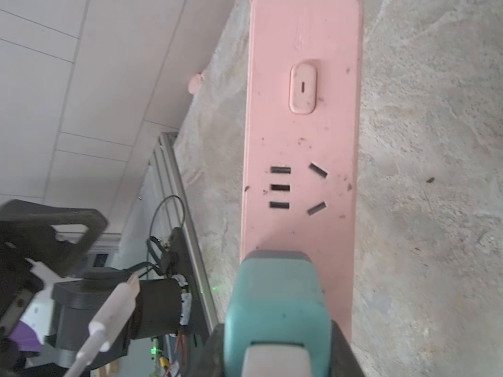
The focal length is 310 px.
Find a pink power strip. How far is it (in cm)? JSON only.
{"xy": [306, 23], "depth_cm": 10.7}
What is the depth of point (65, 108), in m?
0.52
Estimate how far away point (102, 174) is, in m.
0.62
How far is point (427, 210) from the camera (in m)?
0.19
